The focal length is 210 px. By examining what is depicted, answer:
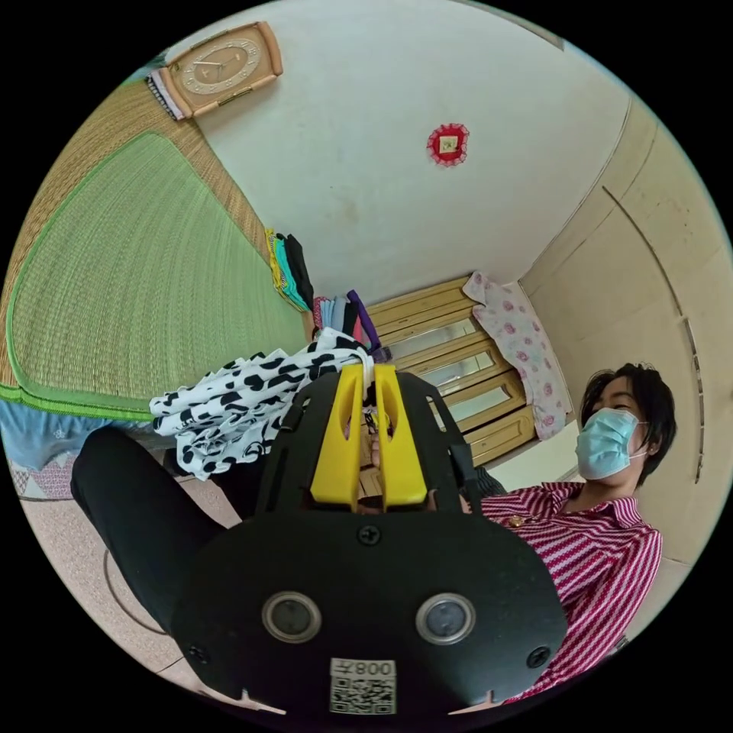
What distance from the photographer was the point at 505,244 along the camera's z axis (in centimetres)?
194.1

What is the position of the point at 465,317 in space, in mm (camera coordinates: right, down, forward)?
(1093, -641, 2281)

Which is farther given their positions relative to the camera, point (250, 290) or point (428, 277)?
point (428, 277)

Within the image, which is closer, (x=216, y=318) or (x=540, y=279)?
(x=216, y=318)

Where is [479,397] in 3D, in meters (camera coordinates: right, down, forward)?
(1.161, 0.261, 2.109)

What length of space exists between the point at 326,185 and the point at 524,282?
340.3 centimetres

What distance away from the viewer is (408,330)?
7.597ft

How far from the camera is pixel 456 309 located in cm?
230.1

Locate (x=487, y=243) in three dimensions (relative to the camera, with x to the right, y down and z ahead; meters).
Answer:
(1.267, -1.403, 1.865)

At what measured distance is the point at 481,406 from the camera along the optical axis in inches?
81.96

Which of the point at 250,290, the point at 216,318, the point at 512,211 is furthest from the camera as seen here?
the point at 512,211

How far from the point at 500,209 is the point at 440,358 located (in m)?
1.641

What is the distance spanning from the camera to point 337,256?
156.8cm

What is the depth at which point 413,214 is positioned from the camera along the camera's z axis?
1357mm

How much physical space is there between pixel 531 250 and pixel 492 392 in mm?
2069

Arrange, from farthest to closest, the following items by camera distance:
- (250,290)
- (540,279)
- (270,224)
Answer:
(540,279) → (270,224) → (250,290)

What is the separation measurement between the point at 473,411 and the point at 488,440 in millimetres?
351

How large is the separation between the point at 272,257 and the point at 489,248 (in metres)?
2.225

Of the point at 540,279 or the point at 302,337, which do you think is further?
the point at 540,279

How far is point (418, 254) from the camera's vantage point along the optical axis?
72.30 inches

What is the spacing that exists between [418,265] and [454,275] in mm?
656

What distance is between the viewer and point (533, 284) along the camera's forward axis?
265.2cm

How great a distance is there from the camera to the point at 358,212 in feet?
4.016
